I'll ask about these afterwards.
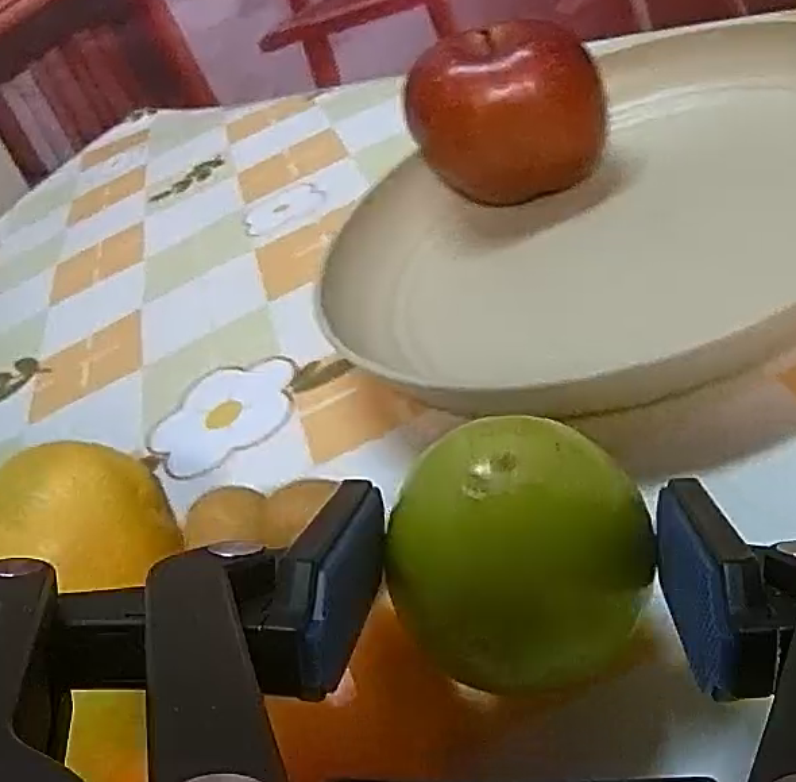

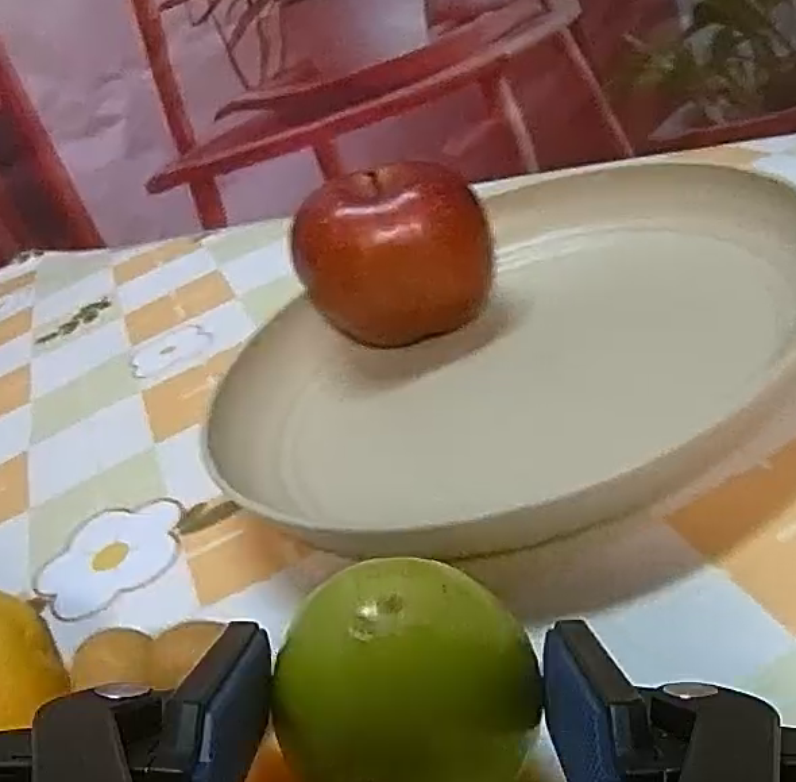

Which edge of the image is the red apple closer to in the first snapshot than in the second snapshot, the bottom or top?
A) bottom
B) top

B) top

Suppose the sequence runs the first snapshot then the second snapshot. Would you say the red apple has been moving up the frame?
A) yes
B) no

B) no

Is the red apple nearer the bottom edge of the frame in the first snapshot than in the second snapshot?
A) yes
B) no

B) no

